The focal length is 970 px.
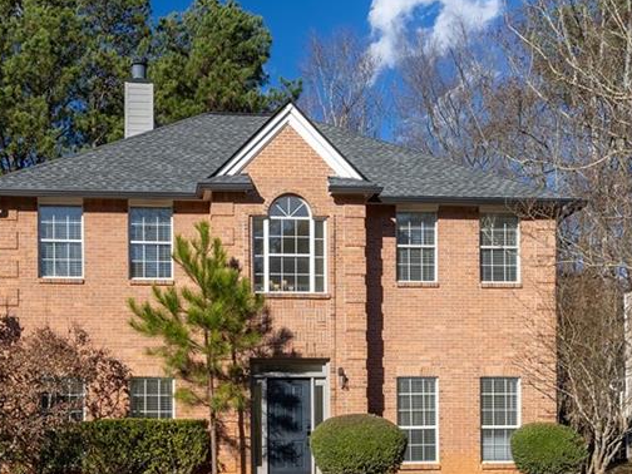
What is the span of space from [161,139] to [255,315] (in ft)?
18.5

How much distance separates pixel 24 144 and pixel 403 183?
14965mm

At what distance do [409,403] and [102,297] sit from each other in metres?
6.55

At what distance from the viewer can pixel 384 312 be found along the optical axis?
19736 mm

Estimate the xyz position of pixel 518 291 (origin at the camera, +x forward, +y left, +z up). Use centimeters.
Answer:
(2034, -418, -114)

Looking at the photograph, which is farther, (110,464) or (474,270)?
(474,270)

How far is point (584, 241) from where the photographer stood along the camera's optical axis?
18644 millimetres

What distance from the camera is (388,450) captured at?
1693cm

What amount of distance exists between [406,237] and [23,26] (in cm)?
1747

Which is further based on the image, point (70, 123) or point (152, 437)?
point (70, 123)

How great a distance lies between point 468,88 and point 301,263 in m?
17.2

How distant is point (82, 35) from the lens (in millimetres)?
32238

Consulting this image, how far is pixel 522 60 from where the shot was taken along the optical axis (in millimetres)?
24511

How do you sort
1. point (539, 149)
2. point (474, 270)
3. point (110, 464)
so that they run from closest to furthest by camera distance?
point (110, 464)
point (474, 270)
point (539, 149)

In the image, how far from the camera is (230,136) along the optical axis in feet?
74.7

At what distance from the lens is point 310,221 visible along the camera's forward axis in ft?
62.8

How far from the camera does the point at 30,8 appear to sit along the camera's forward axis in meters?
31.7

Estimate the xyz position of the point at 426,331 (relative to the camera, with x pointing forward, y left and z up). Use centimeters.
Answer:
(1990, -226, -194)

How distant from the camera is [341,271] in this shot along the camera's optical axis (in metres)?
19.1

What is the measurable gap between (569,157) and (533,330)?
7.69 metres

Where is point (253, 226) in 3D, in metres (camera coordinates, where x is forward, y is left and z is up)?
(19.02, 1.22, 0.20)

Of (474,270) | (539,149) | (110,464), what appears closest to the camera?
(110,464)

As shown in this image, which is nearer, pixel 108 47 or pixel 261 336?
pixel 261 336
